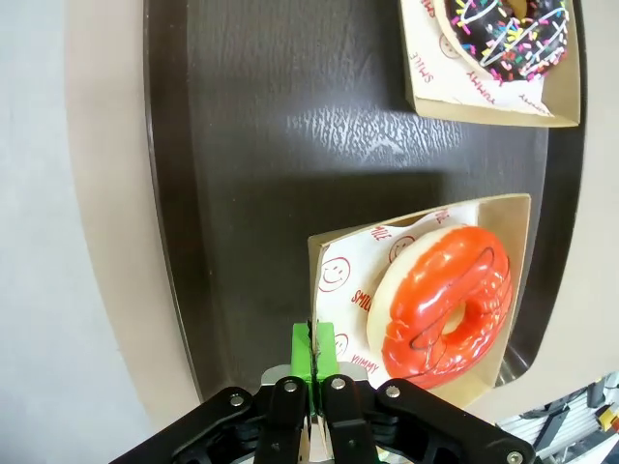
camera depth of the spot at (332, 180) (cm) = 21.0
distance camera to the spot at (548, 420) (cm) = 59.4
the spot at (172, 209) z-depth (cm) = 19.1
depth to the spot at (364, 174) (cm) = 21.0
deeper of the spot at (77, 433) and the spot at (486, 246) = spot at (77, 433)
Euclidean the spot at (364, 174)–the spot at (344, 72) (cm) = 6.3
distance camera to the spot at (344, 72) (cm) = 18.8
